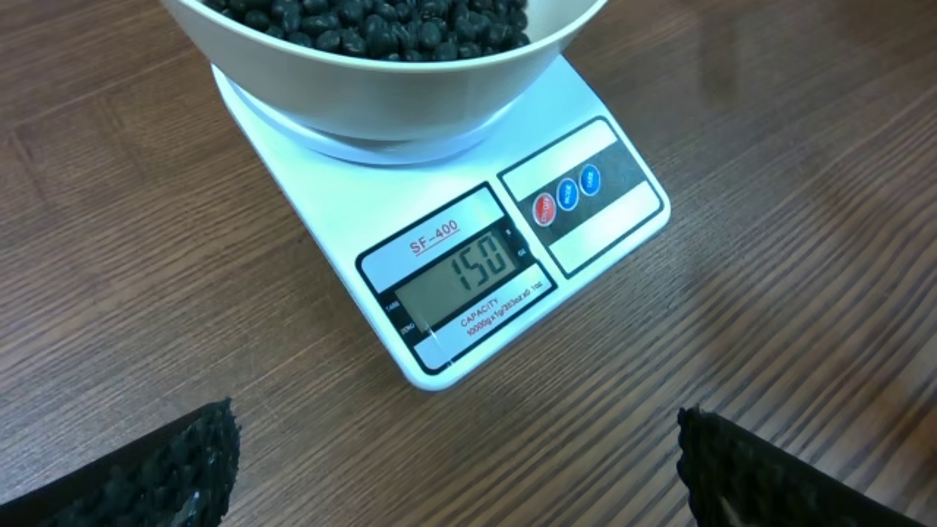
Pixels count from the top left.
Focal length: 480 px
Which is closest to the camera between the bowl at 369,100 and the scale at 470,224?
The bowl.
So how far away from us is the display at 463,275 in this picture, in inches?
7.8 inches.
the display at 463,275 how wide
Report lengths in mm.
20 millimeters.
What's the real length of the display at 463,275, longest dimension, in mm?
50 millimeters.
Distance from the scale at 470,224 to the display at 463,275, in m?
0.022 meters.
